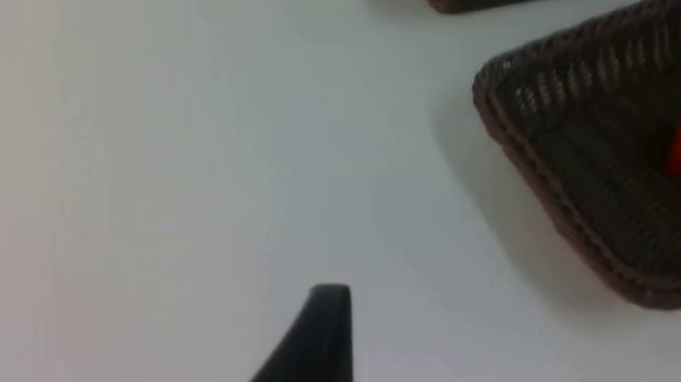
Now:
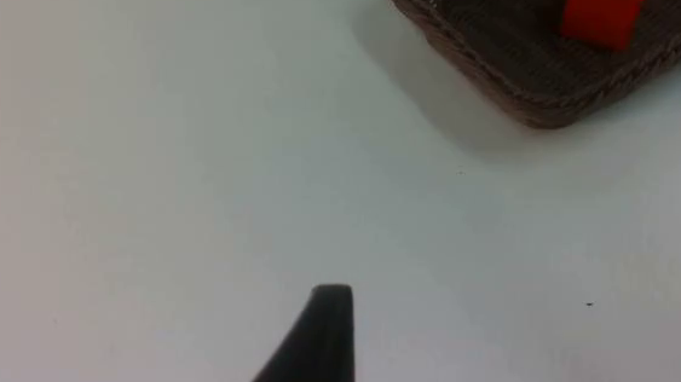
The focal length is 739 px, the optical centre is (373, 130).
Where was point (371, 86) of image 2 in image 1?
[450, 204]
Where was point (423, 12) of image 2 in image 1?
[518, 146]
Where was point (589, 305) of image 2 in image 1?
out of view
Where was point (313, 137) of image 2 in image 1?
[383, 261]
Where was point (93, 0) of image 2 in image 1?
[165, 65]
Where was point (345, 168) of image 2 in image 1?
[414, 306]
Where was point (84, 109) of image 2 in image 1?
[146, 198]
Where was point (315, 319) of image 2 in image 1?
on the gripper
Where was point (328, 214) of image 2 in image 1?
[392, 363]
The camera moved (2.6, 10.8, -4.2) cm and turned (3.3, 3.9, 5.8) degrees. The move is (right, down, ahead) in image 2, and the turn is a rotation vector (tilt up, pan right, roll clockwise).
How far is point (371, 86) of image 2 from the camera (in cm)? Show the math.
Same point in image 1: (450, 204)
Lens distortion: small
Corrected for the turn = (450, 204) rotated by (-3.3, -3.9, -5.8) degrees = (409, 241)
Parallax in y = 241 - 86 = 155 px
Pixels from centre = 241 - 130 = 111 px
Depth = (focal length * move down - pixels from centre * move ahead) / parallax = (739 * 10.8 - 111 * (-4.2)) / 155 = (7981.2 - (-466.2)) / 155 = 8447.4 / 155 = 54.5 cm
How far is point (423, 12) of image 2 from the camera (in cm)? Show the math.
Same point in image 1: (518, 146)
Lens distortion: small
Corrected for the turn = (518, 146) rotated by (-3.3, -3.9, -5.8) degrees = (470, 176)
Parallax in y = 176 - 12 = 164 px
Pixels from centre = 176 - 130 = 46 px
Depth = (focal length * move down - pixels from centre * move ahead) / parallax = (739 * 10.8 - 46 * (-4.2)) / 164 = (7981.2 - (-193.2)) / 164 = 8174.4 / 164 = 49.8 cm
